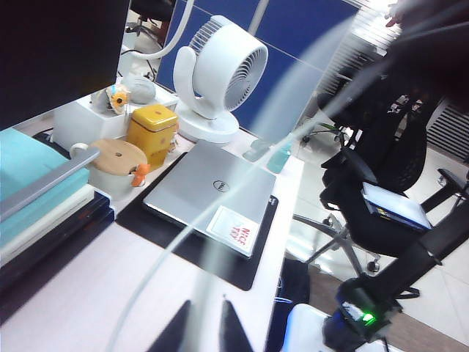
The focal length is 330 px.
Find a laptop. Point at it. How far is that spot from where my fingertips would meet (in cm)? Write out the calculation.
Where the fingertips would meet: pixel (208, 310), depth ≈ 9.5 cm
Laptop: pixel (214, 186), depth ≈ 74.2 cm
Forward = object depth − fingertip depth = 74.2 − 9.5 = 64.7 cm
Right of the fingertips ≈ -5.0 cm
Down from the fingertips ≈ -1.6 cm
Distance = √(forward² + right² + down²) = √(64.7² + (-5.0)² + (-1.6)²) = 64.9 cm
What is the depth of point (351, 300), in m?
0.501
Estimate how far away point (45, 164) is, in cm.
49.0
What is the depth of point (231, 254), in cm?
62.6
